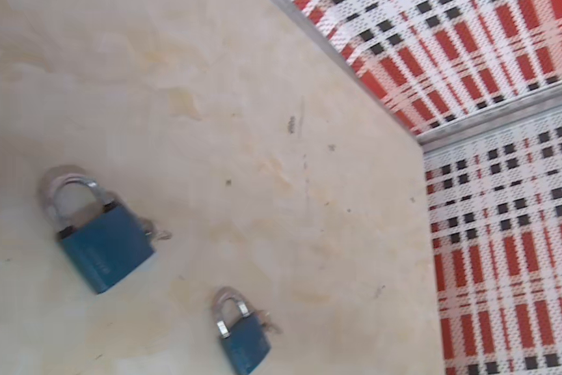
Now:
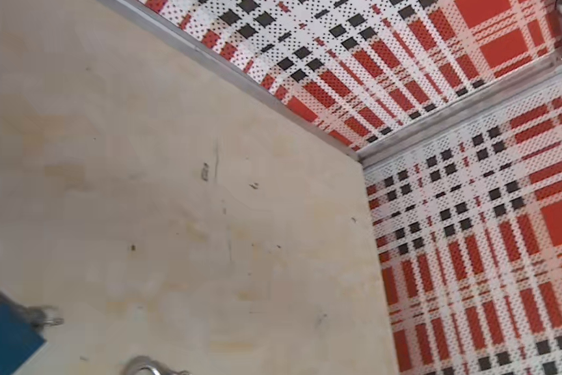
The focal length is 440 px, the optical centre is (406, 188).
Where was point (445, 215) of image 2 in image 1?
[502, 208]
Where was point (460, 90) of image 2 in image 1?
[533, 84]
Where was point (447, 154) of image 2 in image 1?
[510, 148]
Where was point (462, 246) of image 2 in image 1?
[517, 242]
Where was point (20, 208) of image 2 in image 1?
[139, 123]
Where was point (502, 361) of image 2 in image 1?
[550, 363]
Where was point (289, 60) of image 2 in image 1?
[371, 32]
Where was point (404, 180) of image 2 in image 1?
[462, 169]
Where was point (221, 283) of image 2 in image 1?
[298, 234]
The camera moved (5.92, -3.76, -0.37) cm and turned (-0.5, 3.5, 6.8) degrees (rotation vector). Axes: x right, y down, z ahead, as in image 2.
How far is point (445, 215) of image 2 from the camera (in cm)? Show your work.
Match in image 1: (502, 208)
Lens distortion: small
With the camera's turn undone = (502, 208) rotated by (0.5, -3.5, -6.8) degrees = (476, 194)
Shift in x = 476 − 445 = 31 px
Pixels from centre = 476 − 406 = 70 px
Depth = (focal length × move right − pixels from centre × move ahead) ÷ shift = (440 × 5.92 − 70 × (-0.37)) ÷ 31 = (2604.8 − (-25.9)) ÷ 31 = 2630.7 ÷ 31 = 84.9 cm
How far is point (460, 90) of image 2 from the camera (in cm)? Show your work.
Match in image 1: (533, 84)
Lens distortion: small, but non-square pixels can throw off triangulation
Estimated depth ≈ 83.5 cm
